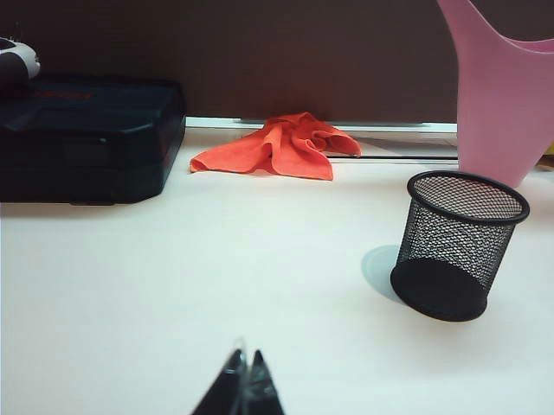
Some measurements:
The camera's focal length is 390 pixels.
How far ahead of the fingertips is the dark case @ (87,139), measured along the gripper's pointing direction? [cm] 33.5 cm
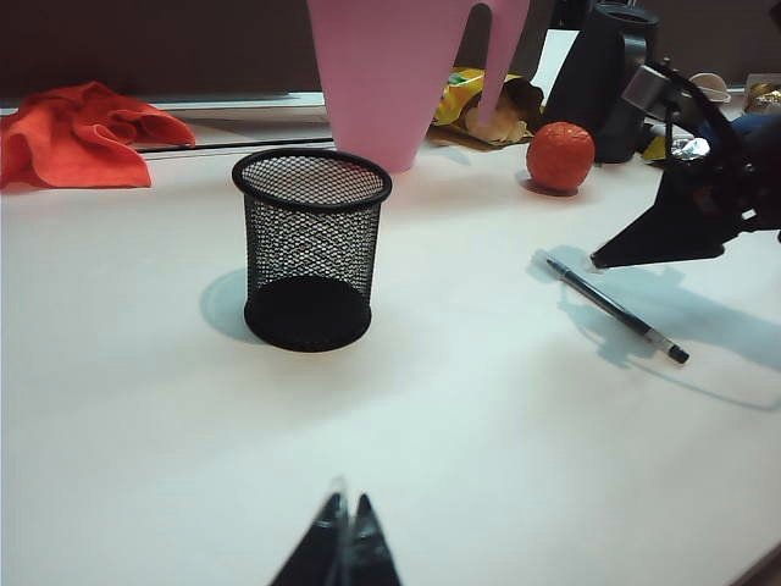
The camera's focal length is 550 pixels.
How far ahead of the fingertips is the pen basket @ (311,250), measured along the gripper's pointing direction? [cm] 21.4 cm
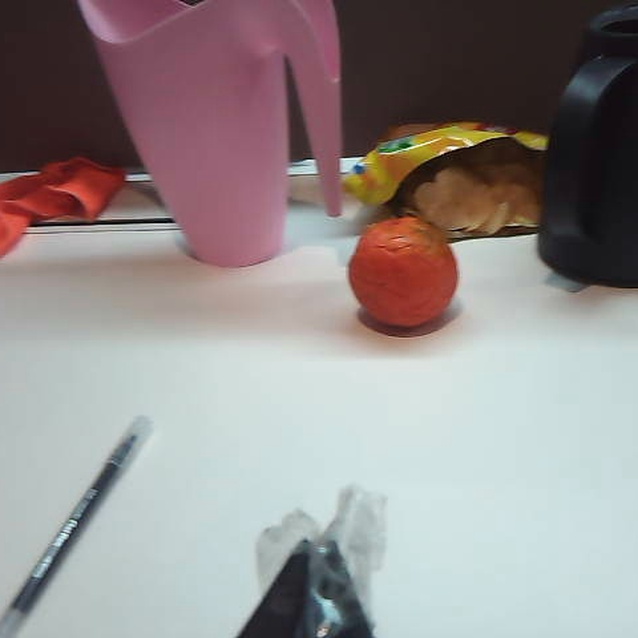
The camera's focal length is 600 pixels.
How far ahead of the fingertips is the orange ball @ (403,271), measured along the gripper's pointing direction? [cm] 27.2 cm
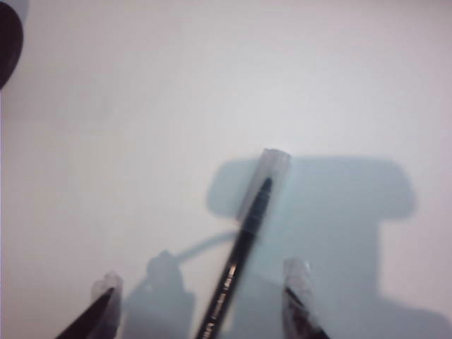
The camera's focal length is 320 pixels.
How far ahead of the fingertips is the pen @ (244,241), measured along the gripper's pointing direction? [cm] 3.8 cm
